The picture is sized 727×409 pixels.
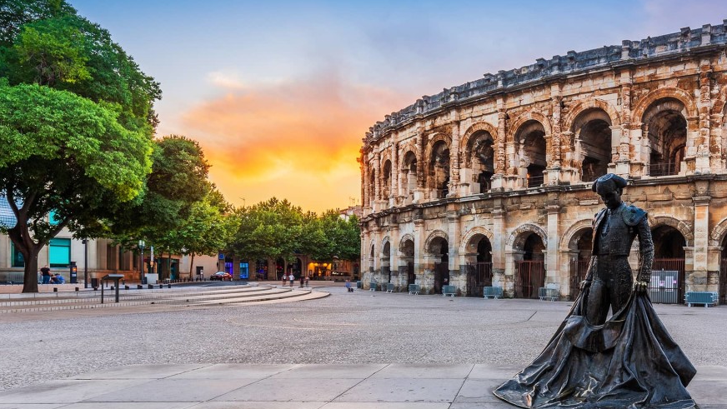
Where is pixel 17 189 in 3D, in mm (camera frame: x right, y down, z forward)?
(-14309, -619, 23482)

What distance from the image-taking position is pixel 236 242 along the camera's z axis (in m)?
69.1

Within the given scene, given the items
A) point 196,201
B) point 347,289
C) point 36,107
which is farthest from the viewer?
point 347,289

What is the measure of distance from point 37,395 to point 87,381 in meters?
0.77

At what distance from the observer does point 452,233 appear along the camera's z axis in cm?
3321

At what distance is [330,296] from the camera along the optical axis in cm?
3160

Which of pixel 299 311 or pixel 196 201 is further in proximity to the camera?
pixel 196 201

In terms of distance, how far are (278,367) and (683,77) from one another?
84.2 feet

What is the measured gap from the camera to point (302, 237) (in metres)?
69.4

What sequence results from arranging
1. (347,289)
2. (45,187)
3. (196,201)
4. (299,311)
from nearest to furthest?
(299,311), (45,187), (196,201), (347,289)

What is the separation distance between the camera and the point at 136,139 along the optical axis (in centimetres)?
1880

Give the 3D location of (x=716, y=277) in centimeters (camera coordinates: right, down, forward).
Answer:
(1495, 312, 2507)

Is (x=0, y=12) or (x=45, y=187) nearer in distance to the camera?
(x=0, y=12)

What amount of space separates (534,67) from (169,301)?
21684 mm

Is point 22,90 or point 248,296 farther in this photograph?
point 248,296

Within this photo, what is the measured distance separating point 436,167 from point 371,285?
10.6 meters

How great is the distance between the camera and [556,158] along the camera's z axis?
29185mm

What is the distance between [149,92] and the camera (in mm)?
23656

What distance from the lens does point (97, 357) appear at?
29.0 ft

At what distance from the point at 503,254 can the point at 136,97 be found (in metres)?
19.6

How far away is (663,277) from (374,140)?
2297 cm

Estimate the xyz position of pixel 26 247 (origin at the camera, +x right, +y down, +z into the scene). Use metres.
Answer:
(-13.70, 1.76, 23.08)

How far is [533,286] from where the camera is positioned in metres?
30.5
